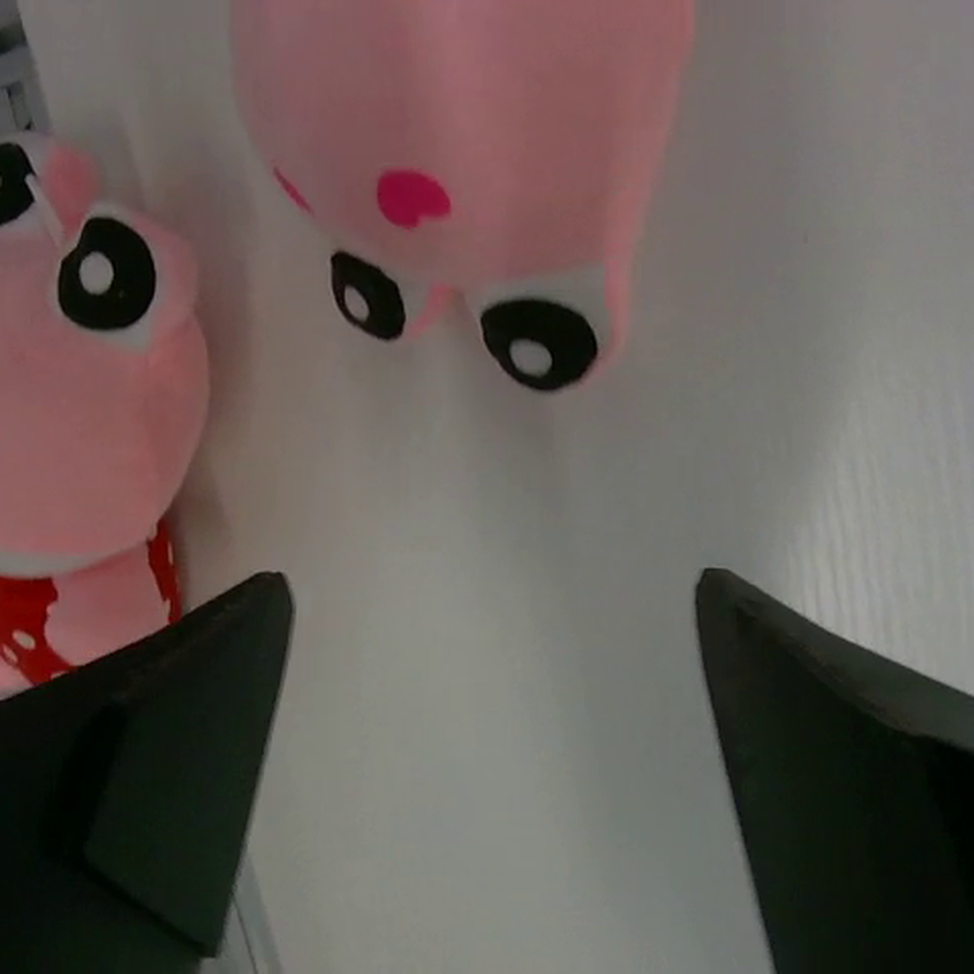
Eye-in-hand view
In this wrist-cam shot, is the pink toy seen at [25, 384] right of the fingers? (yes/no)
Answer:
no
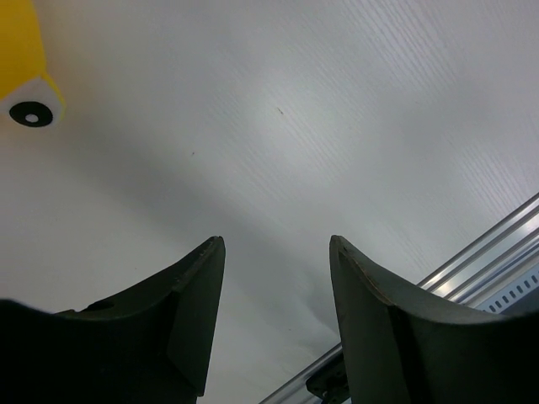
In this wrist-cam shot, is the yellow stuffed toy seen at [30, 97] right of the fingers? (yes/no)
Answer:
no
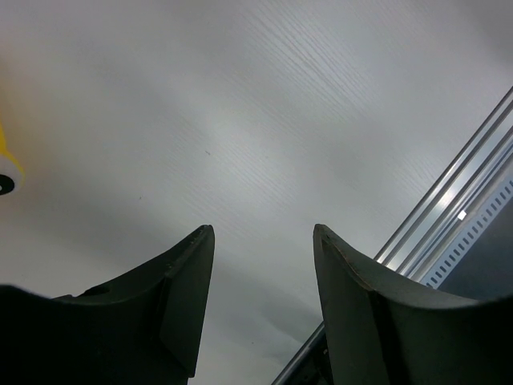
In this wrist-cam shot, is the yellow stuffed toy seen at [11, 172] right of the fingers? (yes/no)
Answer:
no
